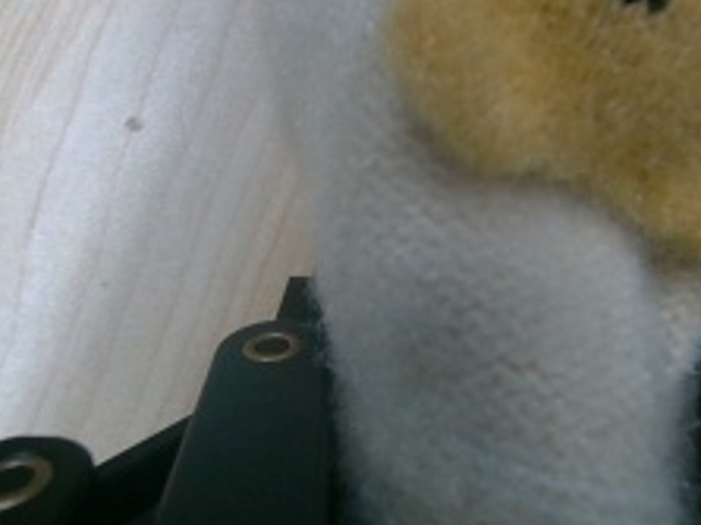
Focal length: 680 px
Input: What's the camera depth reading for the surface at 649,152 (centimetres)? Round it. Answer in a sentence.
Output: It's roughly 6 centimetres from the lens.
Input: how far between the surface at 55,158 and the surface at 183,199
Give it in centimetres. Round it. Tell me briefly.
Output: Close to 3 centimetres.
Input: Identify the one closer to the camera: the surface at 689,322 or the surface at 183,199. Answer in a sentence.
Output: The surface at 689,322 is closer.
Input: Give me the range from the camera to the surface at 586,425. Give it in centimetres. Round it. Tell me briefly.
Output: Estimated at 6 centimetres.
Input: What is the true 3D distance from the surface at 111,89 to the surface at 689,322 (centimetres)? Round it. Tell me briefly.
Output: 16 centimetres
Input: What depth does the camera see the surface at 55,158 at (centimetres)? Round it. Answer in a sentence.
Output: The surface at 55,158 sits about 18 centimetres away.
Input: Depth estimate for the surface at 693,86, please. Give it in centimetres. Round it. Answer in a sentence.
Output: The surface at 693,86 sits about 6 centimetres away.
